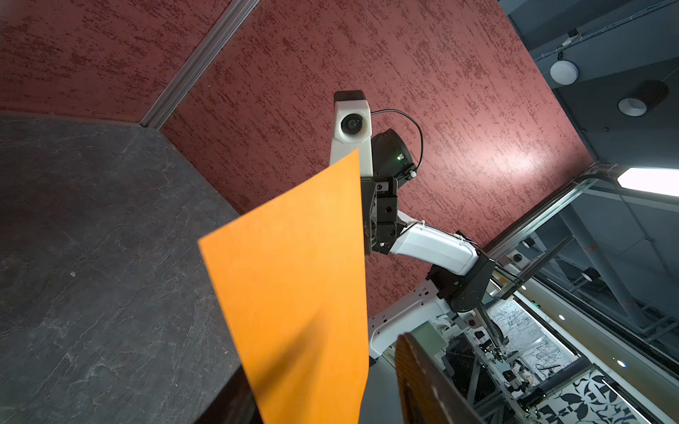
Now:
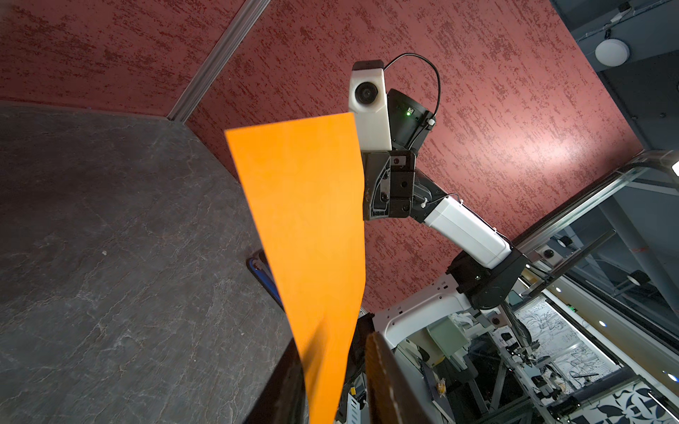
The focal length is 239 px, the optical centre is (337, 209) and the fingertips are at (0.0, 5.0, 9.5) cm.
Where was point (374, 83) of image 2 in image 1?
[360, 115]
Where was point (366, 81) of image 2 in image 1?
[352, 112]
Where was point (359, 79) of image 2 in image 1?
[345, 111]
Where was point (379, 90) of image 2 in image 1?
[365, 121]
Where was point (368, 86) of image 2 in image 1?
[354, 117]
